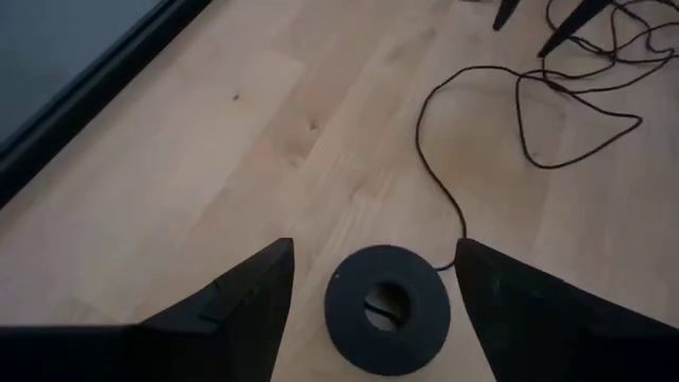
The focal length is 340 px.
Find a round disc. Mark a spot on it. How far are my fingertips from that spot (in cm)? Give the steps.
Where the fingertips would meet: at (373, 254), depth ≈ 11.0 cm
Round disc: at (350, 329), depth ≈ 18.4 cm
Ahead = object depth - fingertip depth = 18.4 - 11.0 = 7.4 cm
Right of the fingertips ≈ -0.5 cm
Down from the fingertips ≈ 5.4 cm
Straight-line distance = sqrt(ahead^2 + right^2 + down^2) = sqrt(7.4^2 + (-0.5)^2 + 5.4^2) = 9.2 cm
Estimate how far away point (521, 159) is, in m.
0.267
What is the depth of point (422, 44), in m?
0.318
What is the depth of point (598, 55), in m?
0.318
